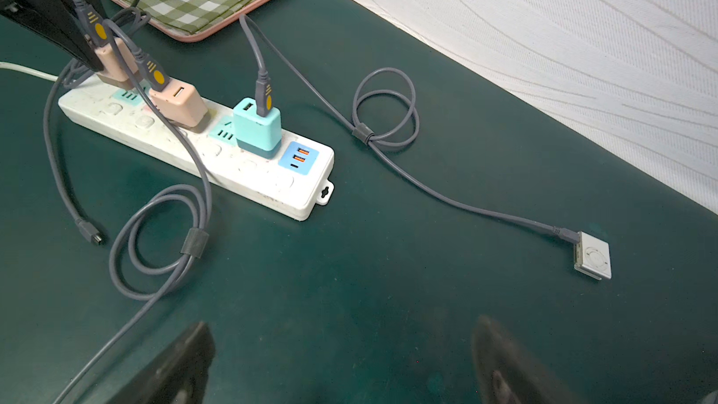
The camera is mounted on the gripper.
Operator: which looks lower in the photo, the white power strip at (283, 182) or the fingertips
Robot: The fingertips
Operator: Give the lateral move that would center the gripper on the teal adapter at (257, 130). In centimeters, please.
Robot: Left: 8.4 cm
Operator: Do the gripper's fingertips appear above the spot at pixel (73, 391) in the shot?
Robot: Yes
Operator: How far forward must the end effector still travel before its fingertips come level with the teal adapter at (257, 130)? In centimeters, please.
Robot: 21.4 cm
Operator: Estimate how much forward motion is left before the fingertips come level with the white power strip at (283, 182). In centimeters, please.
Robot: 20.5 cm
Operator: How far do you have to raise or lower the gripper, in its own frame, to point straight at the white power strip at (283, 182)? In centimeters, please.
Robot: Down: 5.9 cm
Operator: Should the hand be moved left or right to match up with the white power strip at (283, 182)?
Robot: Left
